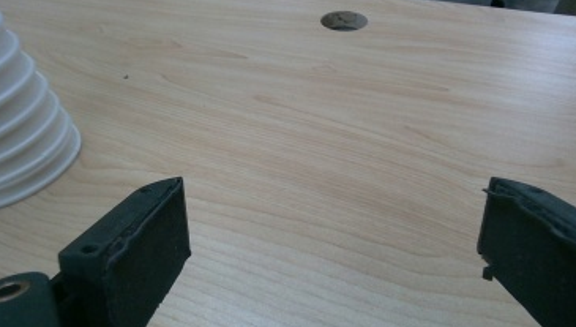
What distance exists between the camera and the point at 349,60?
0.302 m

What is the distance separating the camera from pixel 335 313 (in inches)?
5.93

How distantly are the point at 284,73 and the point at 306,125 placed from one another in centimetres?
7.2

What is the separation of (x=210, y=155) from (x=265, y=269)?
0.091m

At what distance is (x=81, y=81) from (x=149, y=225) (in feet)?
0.932

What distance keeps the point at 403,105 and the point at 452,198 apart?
9.0 cm

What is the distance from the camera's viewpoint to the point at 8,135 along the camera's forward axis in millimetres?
188

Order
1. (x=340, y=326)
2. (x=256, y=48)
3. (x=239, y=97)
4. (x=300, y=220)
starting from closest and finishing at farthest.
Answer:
1. (x=340, y=326)
2. (x=300, y=220)
3. (x=239, y=97)
4. (x=256, y=48)

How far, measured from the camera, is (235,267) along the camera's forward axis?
169 mm

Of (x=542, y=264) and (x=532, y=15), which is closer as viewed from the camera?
(x=542, y=264)

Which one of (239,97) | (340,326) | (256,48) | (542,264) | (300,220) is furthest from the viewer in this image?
(256,48)

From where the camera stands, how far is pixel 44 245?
0.608 feet

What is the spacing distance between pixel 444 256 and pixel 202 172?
0.476 feet

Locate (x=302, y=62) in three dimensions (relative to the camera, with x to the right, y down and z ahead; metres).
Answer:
(0.013, -0.089, 0.303)

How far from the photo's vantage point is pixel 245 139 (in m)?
0.235

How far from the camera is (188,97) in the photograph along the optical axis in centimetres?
27.5

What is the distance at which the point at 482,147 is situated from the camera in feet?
0.711

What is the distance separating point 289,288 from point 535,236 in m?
0.114

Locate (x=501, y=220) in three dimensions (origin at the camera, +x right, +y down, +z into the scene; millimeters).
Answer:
(50, 13, 77)

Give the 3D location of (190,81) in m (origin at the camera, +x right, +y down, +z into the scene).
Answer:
(-0.081, -0.069, 0.292)

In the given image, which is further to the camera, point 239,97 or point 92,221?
point 239,97

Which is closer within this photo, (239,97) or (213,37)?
(239,97)

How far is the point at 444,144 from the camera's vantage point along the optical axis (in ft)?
0.725
